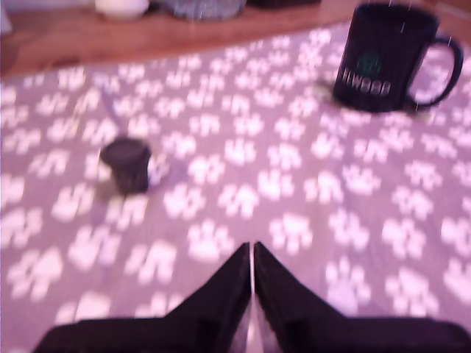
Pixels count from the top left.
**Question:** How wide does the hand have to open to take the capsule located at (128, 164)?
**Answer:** It measures about 31 mm.

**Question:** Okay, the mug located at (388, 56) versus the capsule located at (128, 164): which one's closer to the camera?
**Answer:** The capsule is the nearer one.

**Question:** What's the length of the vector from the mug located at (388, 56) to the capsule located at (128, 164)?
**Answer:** Estimated: 262 mm.

